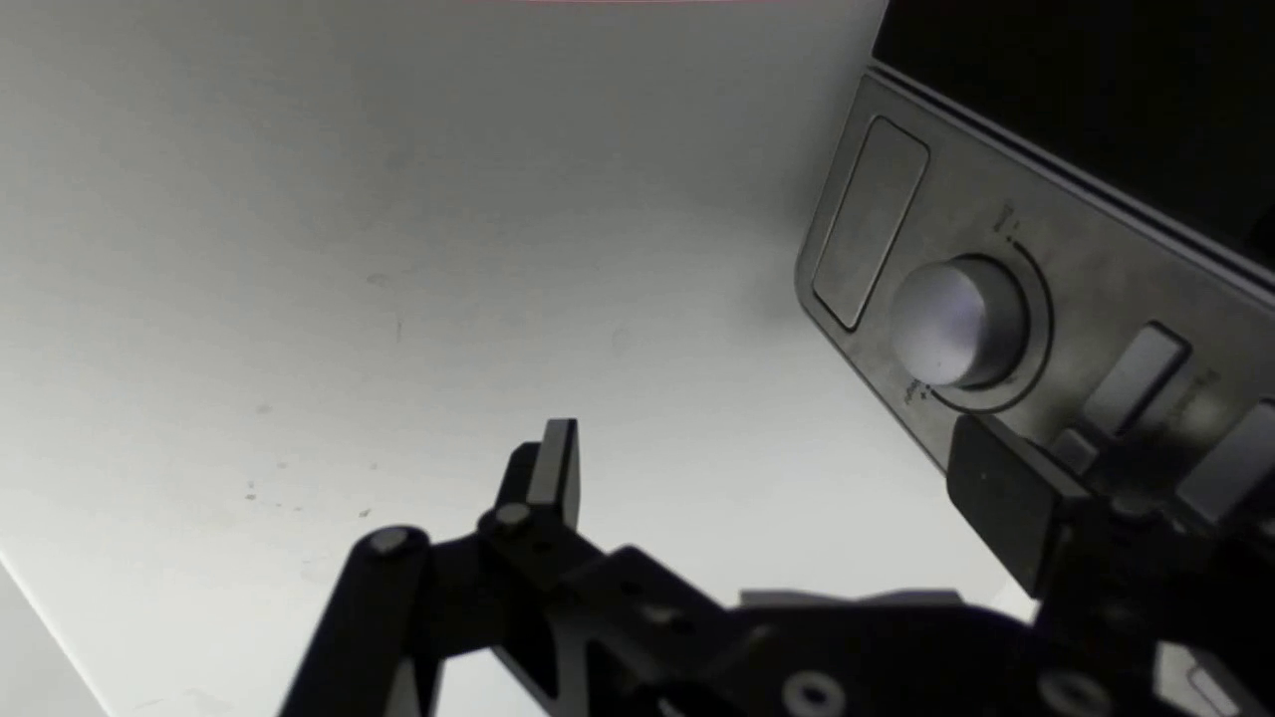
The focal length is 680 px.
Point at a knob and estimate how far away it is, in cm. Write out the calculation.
Location: (957, 325)
Edge pixels: (891, 340), (1023, 310)
Size in pixels = √((1023 - 891)² + (340 - 310)²) = 135 px
Actual size ≈ 3.1 cm
Depth = focal length · actual size / size in pixels = 680 · 3.1 / 135 = 15.6 cm
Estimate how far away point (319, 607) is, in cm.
29.6
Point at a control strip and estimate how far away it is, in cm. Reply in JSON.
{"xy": [1106, 274], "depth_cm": 13.5}
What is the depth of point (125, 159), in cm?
16.8
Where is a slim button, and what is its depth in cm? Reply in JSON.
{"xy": [1135, 379], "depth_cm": 13.1}
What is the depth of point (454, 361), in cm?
23.6
